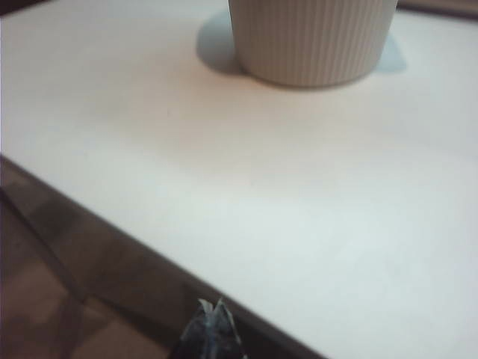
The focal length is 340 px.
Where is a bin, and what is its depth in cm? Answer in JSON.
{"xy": [314, 41], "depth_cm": 35.5}
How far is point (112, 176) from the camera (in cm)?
31.5
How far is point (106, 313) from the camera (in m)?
1.044
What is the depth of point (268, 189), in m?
0.292
